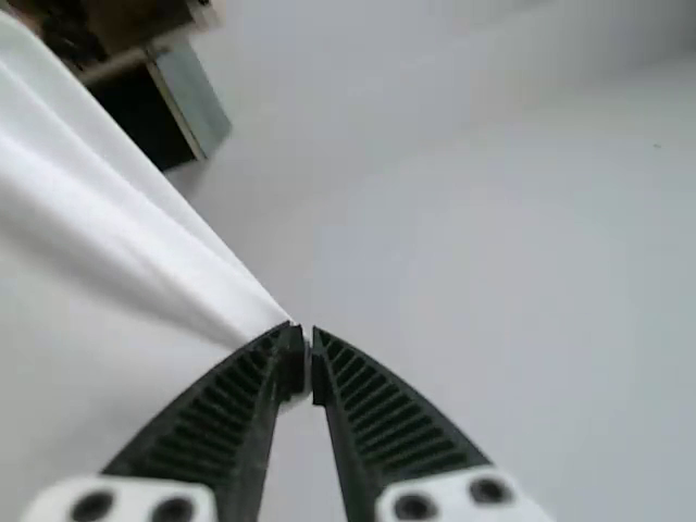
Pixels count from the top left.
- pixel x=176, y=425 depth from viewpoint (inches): 3.5
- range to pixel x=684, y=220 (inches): 18.6
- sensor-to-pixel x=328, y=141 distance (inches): 35.4
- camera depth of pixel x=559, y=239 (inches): 20.3
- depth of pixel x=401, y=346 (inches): 19.5
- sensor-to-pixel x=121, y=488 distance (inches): 2.8
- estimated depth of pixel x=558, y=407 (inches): 14.8
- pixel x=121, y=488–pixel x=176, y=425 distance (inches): 0.7
